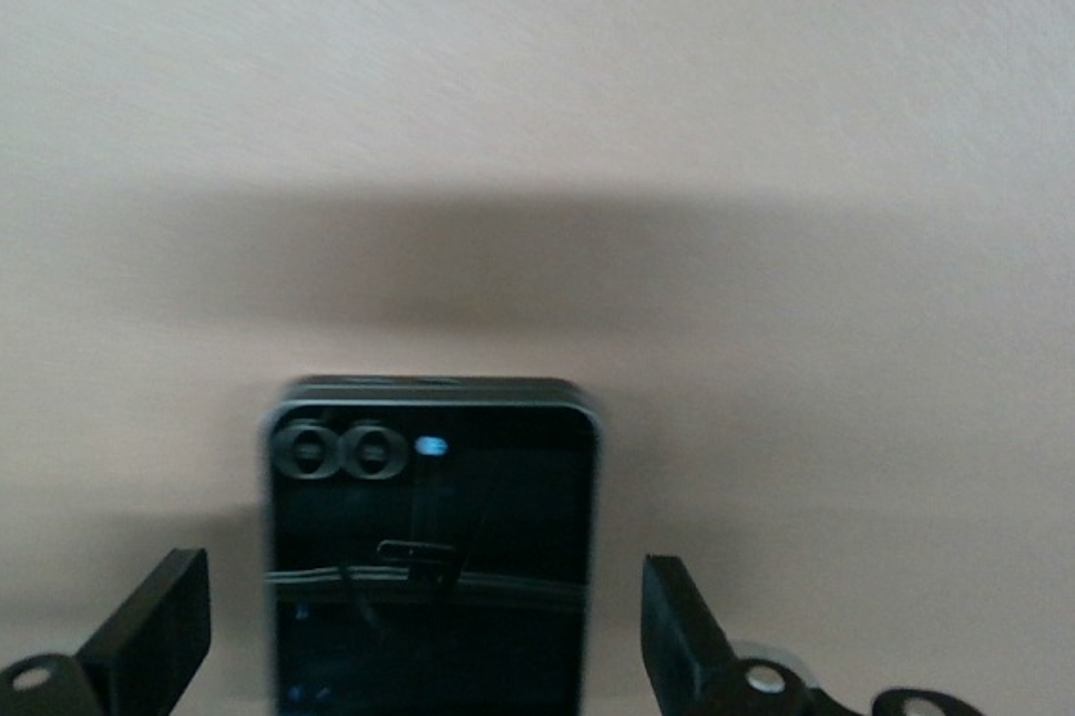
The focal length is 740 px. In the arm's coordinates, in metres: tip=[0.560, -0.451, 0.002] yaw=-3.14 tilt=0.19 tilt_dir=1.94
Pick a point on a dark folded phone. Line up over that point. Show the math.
Dark folded phone: at (429, 578)
Where the gripper would land: (428, 569)
Gap right in the image ≈ 0.001 m
Gap up in the image ≈ 0.004 m
Image right, in the arm's axes = (cos(yaw), sin(yaw)) = (cos(-3.14), sin(-3.14)) = (-1.000, -0.002)
Image up, in the arm's axes = (-sin(yaw), cos(yaw)) = (0.002, -1.000)
Move = gap right × image right + gap up × image up = 0.001 × (-1.000, -0.002) + 0.004 × (0.002, -1.000) = (-0.001, -0.004) m
Target = tip + move = (0.560, -0.451) + (-0.001, -0.004) = (0.559, -0.455) m
Distance to move = √((-0.001)² + (-0.004)²) = 0.004 m
Lined up before moving (within 0.02 m)? 0.004 < 0.02, so yes
